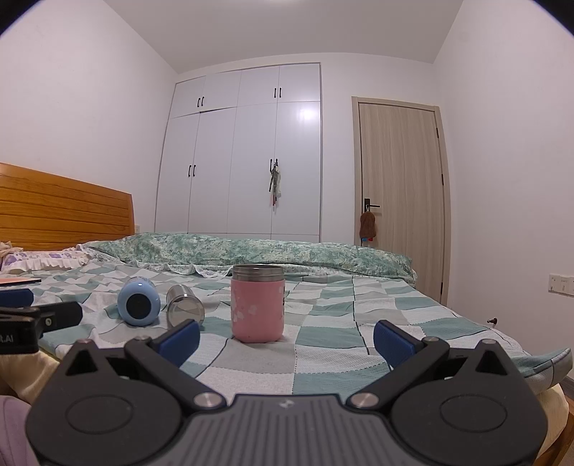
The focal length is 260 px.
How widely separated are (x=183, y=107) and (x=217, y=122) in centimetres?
55.2

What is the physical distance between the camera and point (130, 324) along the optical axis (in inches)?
15.62

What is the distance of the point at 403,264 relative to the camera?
1.194 meters

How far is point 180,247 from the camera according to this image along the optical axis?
137.9 cm

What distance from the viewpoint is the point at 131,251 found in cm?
134.9

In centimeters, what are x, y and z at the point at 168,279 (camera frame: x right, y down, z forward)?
(-45.3, 7.7, 94.8)

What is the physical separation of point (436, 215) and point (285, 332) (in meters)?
2.256

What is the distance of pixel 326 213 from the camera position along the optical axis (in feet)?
7.569

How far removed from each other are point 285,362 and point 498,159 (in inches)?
76.48

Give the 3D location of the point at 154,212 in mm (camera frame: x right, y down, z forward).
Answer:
(-1413, -501, 2575)

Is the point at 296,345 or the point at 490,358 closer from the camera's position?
the point at 490,358

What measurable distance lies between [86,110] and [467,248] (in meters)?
3.283

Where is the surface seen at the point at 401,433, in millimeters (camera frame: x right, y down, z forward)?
(22, 33, 39)

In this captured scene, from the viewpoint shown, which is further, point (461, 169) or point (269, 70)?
point (269, 70)

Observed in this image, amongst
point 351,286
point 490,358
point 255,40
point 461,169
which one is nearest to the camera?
point 490,358

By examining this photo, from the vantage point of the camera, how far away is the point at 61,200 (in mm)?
1310

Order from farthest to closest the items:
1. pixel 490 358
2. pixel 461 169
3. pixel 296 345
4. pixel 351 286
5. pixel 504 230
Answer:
pixel 461 169
pixel 504 230
pixel 351 286
pixel 296 345
pixel 490 358

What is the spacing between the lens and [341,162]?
2.268 m

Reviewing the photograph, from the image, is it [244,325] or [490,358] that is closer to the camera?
[490,358]

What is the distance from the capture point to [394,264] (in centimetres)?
115.4

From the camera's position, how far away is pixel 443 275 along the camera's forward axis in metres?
2.156

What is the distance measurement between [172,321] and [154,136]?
2717 mm

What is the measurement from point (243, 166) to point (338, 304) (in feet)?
6.896
